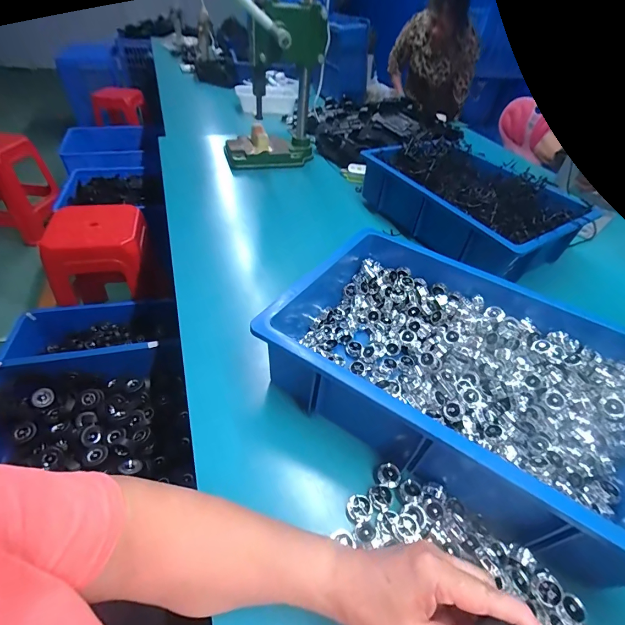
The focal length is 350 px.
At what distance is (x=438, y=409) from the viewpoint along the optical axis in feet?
1.422

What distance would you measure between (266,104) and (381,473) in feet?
6.460

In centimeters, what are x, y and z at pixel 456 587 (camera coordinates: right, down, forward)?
(9.8, 18.8, 23.6)

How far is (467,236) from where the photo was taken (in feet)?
2.218

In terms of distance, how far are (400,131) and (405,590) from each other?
1.192 m

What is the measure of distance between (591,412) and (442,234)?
431 millimetres

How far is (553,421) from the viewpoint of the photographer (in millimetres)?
439

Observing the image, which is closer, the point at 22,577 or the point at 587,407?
the point at 22,577

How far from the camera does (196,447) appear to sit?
1.779ft

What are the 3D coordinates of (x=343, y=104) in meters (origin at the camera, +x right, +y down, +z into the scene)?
(0.121, -0.824, 1.367)

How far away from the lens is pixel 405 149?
906 mm

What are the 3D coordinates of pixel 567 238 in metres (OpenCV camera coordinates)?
(0.544, -0.158, 0.738)

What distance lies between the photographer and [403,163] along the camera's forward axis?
87.9cm

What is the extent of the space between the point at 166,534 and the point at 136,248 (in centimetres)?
131.9

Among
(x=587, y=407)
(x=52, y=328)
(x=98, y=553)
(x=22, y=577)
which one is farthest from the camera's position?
(x=52, y=328)

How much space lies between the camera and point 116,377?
0.737m

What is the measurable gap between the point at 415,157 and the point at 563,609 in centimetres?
87.1

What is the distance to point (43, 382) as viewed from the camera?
2.286ft

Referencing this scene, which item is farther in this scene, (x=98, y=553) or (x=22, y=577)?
(x=98, y=553)

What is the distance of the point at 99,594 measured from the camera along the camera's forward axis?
0.276 metres

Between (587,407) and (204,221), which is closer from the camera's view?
(587,407)

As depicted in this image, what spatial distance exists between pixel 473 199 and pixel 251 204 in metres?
0.712

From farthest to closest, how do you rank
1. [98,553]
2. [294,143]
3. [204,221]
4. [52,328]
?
1. [52,328]
2. [294,143]
3. [204,221]
4. [98,553]
